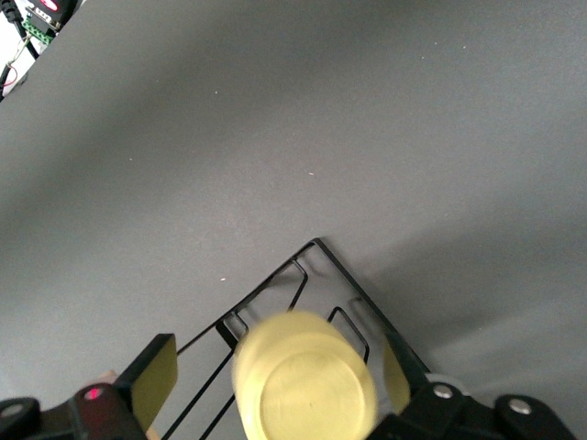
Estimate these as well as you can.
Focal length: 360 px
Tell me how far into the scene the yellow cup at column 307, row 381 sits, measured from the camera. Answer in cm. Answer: 14.7 cm
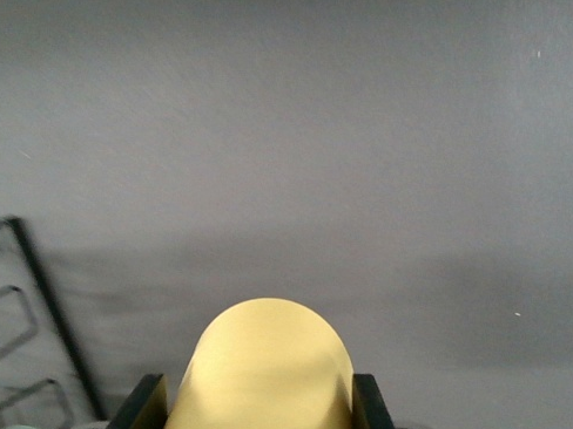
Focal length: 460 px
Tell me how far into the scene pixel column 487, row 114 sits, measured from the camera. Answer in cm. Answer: 29.9 cm
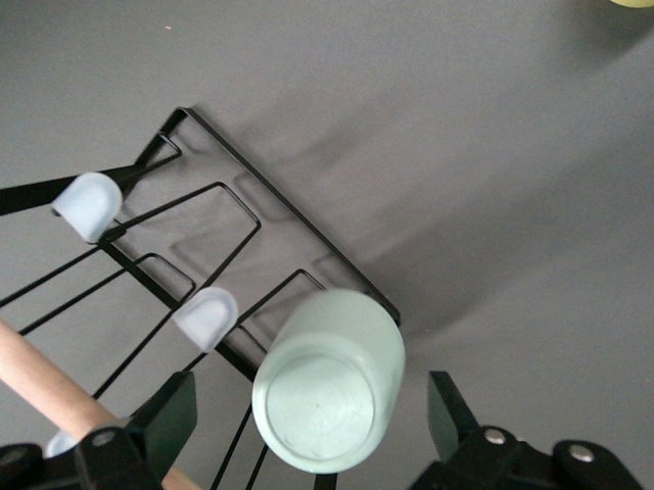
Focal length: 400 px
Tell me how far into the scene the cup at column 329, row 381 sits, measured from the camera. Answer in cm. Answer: 17.2 cm
